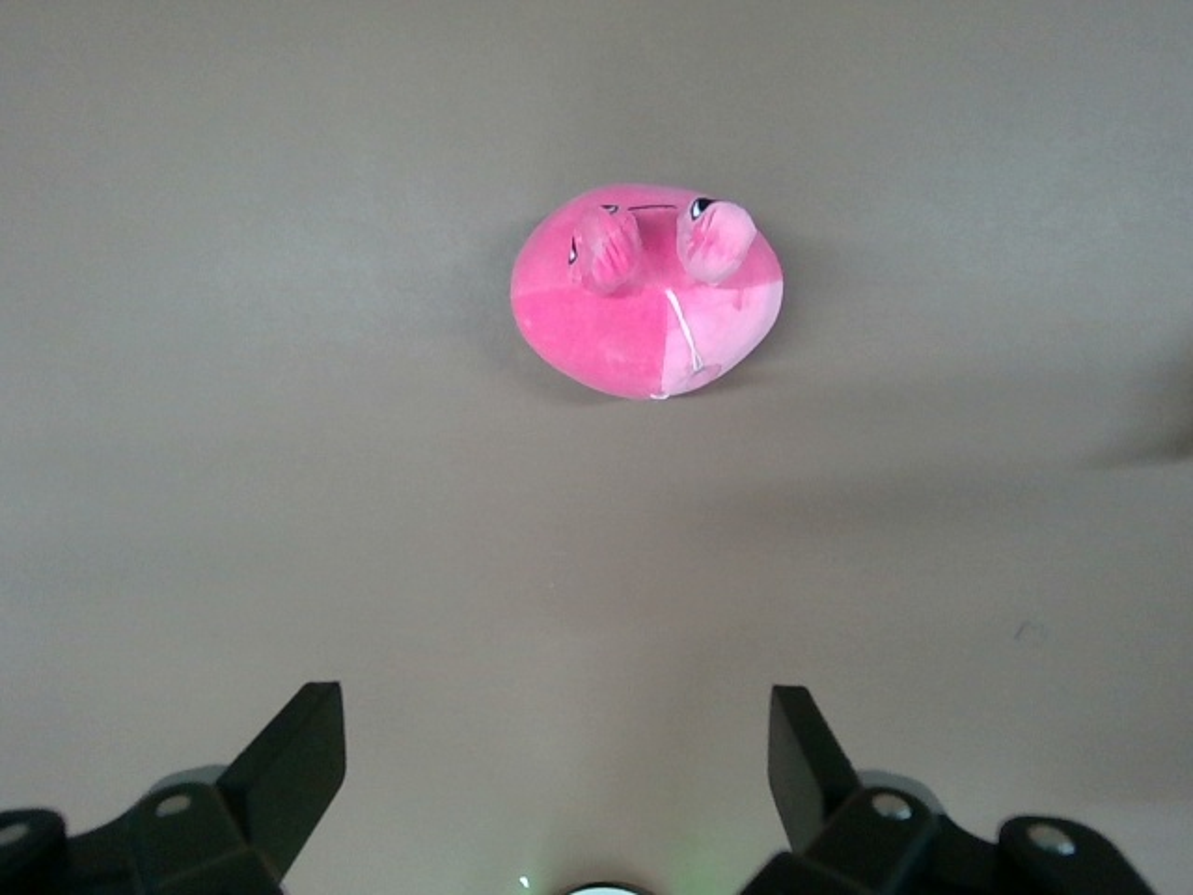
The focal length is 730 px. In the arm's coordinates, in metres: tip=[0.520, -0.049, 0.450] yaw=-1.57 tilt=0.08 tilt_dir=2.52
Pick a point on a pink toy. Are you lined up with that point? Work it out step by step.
Pink toy: at (647, 288)
Where the gripper would land: (615, 447)
Error right in the image ≈ 0.026 m
Error up in the image ≈ 0.120 m
Image right, in the arm's axes = (cos(yaw), sin(yaw)) = (cos(-1.57), sin(-1.57)) = (0.001, -1.000)
Image up, in the arm's axes = (-sin(yaw), cos(yaw)) = (1.000, 0.001)
Move = error right · image right + error up · image up = 0.026 · (0.001, -1.000) + 0.120 · (1.000, 0.001) = (0.120, -0.026) m
New position = tip + move = (0.520, -0.049) + (0.120, -0.026) = (0.640, -0.075) m
Length of the move = √(0.120² + (-0.026)²) = 0.123 m
Lined up (within 0.02 m)? 0.123 ≥ 0.02, so no
